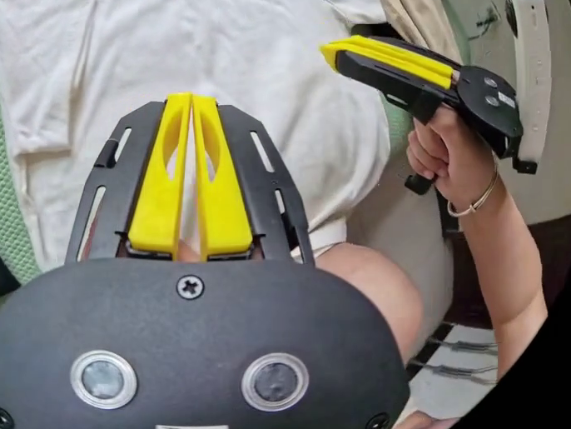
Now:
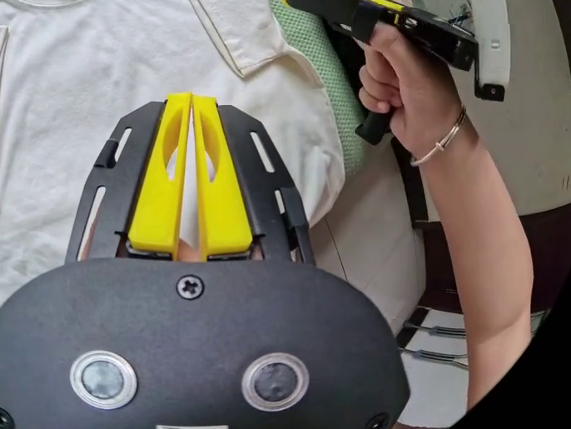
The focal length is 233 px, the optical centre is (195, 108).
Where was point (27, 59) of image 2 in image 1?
[116, 22]
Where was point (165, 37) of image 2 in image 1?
[237, 14]
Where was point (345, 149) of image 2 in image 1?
[389, 126]
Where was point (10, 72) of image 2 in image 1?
[100, 32]
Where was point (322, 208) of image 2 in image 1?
[368, 184]
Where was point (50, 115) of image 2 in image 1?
[138, 69]
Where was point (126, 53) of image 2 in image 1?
[206, 24]
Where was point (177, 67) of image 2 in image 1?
[249, 39]
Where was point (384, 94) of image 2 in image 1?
moved
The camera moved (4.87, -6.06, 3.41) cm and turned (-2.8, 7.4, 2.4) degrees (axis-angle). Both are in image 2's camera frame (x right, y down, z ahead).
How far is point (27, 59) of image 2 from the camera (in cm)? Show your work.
Match in image 1: (116, 22)
Lens distortion: too large to triangulate
Depth by eye ≈ 21.3 cm
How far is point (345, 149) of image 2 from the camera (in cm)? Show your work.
Match in image 1: (389, 126)
Lens distortion: too large to triangulate
Depth by eye ≈ 30.6 cm
